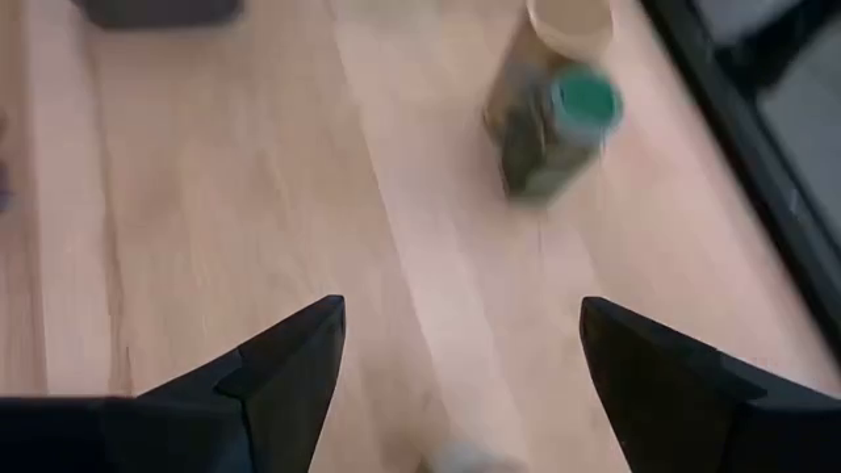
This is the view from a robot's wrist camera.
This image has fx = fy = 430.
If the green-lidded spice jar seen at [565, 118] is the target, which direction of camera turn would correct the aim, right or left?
right
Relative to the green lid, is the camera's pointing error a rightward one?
no
